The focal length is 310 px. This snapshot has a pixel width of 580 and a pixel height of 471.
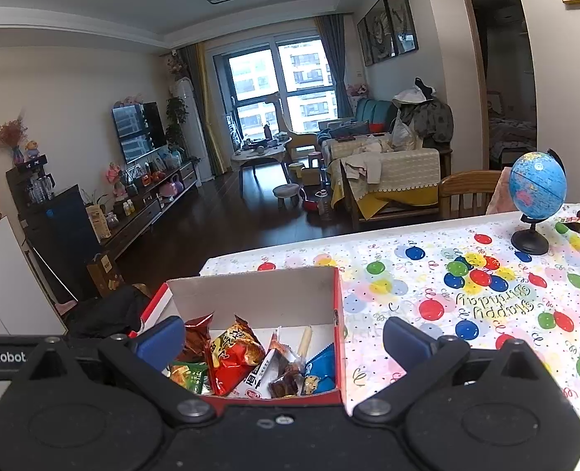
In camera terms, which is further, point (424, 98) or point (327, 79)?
point (327, 79)

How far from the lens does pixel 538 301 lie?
15.18 inches

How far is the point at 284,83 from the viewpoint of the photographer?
15.000ft

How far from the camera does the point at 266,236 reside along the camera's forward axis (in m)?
2.560

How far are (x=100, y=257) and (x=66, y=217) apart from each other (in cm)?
40.9

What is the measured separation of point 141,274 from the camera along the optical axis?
7.666 feet

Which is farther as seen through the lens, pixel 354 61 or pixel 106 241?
pixel 354 61

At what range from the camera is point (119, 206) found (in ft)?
9.095

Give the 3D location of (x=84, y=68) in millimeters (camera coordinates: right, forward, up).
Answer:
(-2134, 2340, 1782)

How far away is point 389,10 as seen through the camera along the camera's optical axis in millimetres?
2270

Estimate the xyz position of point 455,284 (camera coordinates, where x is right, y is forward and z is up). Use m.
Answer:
(0.295, 0.487, -0.085)

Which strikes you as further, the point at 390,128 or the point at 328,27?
the point at 328,27

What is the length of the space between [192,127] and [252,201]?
75.17 inches

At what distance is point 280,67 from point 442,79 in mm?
3301

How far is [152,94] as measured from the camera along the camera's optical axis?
12.212 feet

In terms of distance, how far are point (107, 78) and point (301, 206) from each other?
2.685m

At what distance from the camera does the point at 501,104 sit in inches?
149.09

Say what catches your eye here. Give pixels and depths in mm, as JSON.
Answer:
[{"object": "globe", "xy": [537, 189], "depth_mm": 436}]
